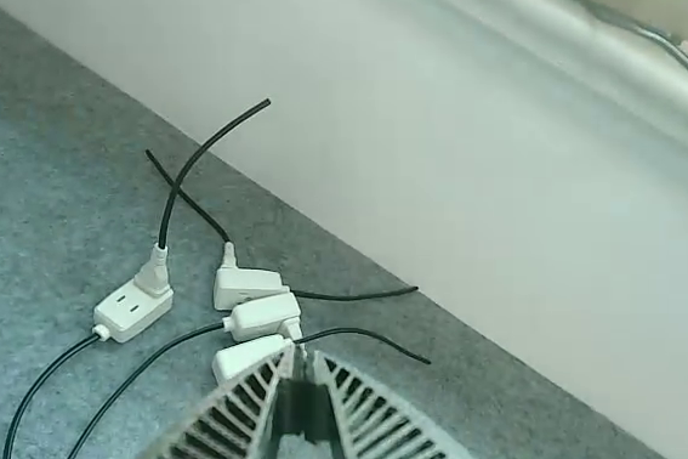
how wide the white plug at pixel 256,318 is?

0.024 m

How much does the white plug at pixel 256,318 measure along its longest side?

0.053 m

